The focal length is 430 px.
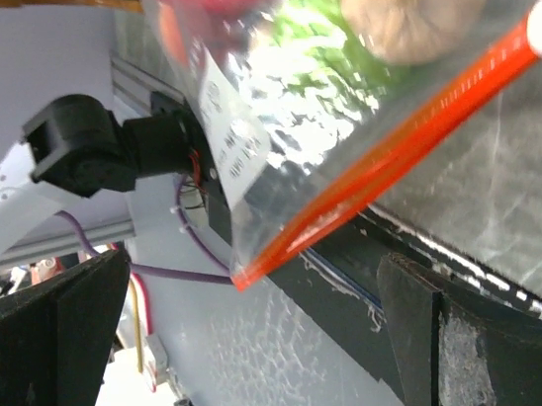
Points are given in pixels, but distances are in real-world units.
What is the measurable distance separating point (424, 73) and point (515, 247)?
0.10 m

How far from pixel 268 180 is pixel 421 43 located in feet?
0.28

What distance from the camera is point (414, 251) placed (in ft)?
0.80

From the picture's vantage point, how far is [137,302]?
0.84 m

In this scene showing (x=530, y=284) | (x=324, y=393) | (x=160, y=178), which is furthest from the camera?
(x=160, y=178)

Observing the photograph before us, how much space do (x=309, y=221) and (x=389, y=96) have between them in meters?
0.07

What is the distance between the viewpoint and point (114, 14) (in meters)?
0.62

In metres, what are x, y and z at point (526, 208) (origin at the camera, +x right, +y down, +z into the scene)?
(0.112, 0.003, 0.186)

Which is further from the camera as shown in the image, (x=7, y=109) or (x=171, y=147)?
(x=7, y=109)

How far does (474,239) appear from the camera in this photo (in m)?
0.21

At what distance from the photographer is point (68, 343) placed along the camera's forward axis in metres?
0.11

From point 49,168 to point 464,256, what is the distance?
328 millimetres

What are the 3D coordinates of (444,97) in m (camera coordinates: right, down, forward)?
(0.058, -0.035, 0.143)

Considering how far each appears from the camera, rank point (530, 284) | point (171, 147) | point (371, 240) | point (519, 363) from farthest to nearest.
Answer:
1. point (171, 147)
2. point (371, 240)
3. point (530, 284)
4. point (519, 363)

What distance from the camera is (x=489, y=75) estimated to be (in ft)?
0.43

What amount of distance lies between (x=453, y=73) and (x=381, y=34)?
30mm

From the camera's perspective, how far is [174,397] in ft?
2.63

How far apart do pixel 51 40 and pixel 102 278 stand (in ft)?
2.00

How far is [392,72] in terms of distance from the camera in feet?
0.53

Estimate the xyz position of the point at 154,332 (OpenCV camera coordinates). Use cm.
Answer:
(-22.2, 24.7, 81.1)

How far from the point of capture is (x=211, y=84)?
0.20m

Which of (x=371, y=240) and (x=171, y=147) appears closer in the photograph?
(x=371, y=240)

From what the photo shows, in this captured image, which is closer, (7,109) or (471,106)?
(471,106)
